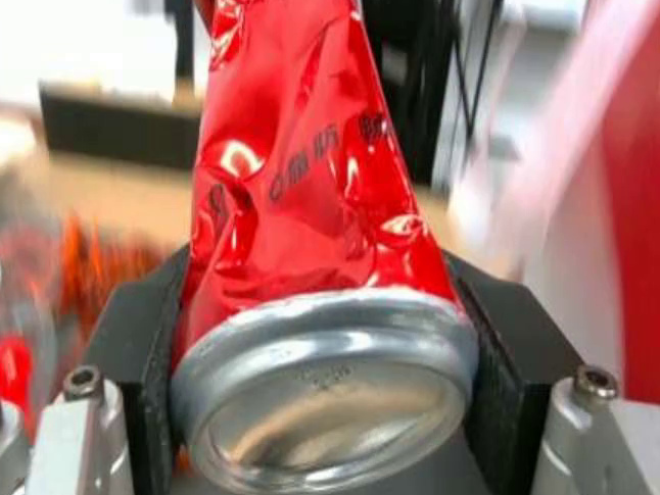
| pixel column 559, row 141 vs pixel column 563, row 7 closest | pixel column 559, row 141 |
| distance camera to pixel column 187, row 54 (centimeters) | 84.0 |
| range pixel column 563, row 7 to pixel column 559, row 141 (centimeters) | 232.2 |
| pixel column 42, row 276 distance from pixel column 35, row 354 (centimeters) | 8.1 |
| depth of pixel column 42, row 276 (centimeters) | 41.7 |
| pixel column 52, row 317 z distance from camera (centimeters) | 38.5 |
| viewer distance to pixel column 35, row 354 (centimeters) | 35.6 |
